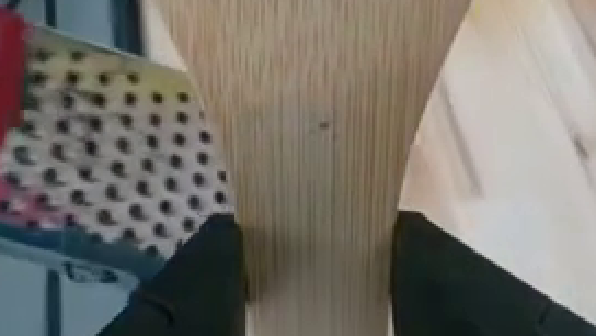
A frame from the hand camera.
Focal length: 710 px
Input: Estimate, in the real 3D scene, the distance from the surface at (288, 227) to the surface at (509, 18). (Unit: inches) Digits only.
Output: 12.5
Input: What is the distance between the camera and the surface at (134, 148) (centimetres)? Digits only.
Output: 36.9
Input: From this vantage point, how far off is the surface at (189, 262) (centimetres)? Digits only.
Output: 8.7
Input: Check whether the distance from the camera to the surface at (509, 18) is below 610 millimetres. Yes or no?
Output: Yes.
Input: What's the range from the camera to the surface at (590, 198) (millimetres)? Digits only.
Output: 336
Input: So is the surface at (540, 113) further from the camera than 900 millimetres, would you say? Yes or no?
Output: No.
